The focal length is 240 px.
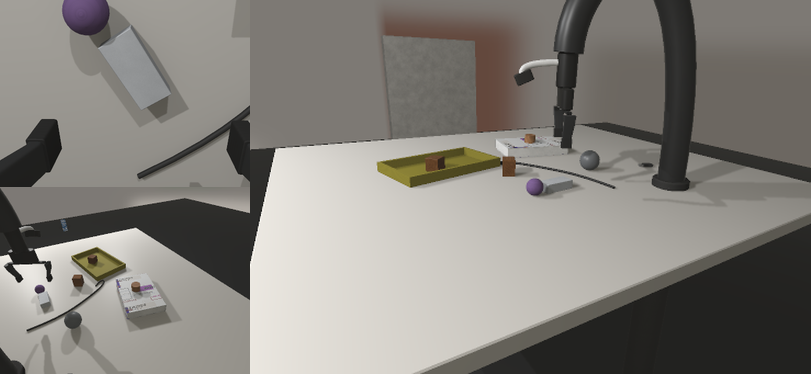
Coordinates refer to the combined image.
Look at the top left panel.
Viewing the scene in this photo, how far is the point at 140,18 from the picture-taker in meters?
0.232

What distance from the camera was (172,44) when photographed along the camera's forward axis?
24.0cm

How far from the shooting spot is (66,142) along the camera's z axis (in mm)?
296

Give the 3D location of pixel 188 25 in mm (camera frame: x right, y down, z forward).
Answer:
(61, -65, 231)

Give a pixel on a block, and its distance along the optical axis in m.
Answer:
(135, 67), 0.229 m

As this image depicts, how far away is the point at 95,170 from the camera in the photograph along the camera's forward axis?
31.2 cm

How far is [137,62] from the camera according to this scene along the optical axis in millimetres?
227

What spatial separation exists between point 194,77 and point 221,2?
77mm

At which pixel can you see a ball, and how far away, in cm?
[85,11], 19.4 cm

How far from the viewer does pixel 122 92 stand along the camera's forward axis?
26.4 centimetres

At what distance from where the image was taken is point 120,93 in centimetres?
26.5

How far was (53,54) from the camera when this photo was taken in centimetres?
25.2

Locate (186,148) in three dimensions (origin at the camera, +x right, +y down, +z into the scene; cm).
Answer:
(7.4, 6.6, 29.0)
